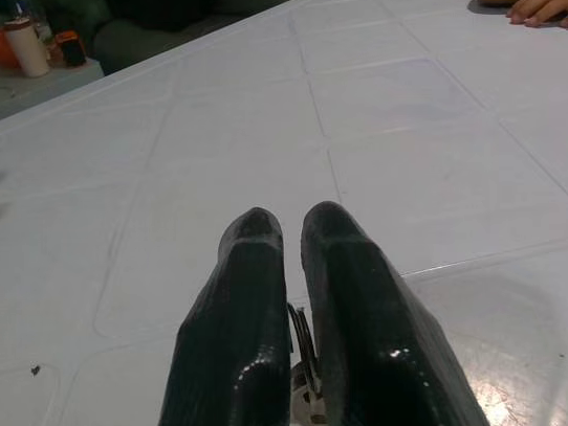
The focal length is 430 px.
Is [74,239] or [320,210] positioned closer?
[320,210]

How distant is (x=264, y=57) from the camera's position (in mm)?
400

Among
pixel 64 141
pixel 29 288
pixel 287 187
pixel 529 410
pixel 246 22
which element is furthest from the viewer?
pixel 246 22

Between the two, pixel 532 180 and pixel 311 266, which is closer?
pixel 311 266

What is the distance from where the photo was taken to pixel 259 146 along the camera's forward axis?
10.80 inches

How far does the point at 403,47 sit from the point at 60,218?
1.069 ft

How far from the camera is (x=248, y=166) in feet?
0.84

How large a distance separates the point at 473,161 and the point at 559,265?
8.0 cm

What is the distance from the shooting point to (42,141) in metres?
0.30

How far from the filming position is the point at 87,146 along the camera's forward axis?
0.953ft

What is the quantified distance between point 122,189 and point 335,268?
20.4cm

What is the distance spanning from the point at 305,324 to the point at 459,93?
282mm

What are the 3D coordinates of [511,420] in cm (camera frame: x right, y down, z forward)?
(7.0, 6.4, 13.7)

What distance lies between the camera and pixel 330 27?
1.503 ft

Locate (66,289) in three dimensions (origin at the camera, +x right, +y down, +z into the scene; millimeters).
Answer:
(-98, 35, 189)

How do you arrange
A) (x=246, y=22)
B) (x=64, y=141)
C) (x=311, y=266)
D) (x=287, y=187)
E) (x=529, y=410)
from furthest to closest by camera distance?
(x=246, y=22)
(x=64, y=141)
(x=287, y=187)
(x=529, y=410)
(x=311, y=266)

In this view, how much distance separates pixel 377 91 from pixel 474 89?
0.227 feet

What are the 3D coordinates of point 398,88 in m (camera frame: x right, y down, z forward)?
(0.087, -0.095, 0.326)

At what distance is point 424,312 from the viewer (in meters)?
0.07

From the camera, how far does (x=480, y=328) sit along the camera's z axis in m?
0.16

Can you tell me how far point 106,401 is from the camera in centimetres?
14.6

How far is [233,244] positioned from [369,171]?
0.18 m

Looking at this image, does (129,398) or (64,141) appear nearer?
(129,398)
